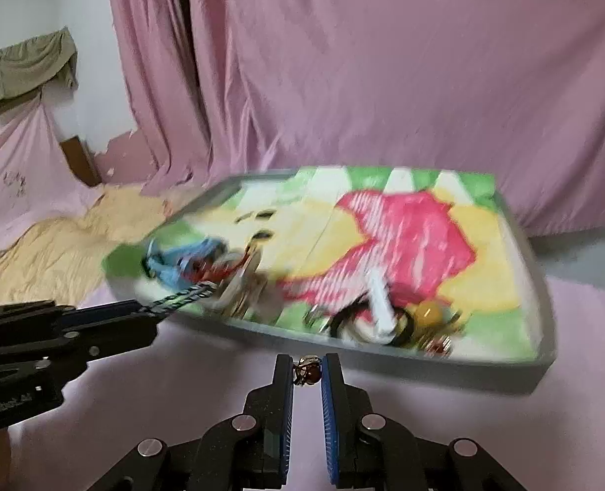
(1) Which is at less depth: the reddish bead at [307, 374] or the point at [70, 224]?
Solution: the reddish bead at [307, 374]
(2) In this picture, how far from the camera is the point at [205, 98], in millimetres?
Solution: ~1037 millimetres
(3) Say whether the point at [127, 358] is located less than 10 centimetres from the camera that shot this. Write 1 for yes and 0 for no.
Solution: 0
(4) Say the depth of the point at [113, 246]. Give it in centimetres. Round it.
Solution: ~107 centimetres
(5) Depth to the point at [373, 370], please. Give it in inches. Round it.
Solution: ~6 inches
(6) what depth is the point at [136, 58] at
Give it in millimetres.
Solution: ~1251 millimetres
